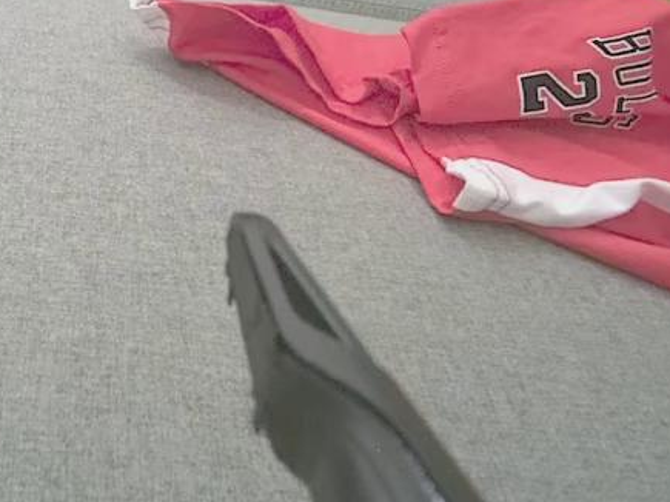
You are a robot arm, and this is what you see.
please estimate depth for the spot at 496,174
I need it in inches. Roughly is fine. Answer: 12
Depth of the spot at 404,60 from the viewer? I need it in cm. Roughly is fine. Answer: 35
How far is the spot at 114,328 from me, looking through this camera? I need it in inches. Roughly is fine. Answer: 8
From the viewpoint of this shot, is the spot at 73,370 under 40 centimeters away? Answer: yes
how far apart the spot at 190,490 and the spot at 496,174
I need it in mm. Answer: 179
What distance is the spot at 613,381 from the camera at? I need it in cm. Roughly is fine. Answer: 28
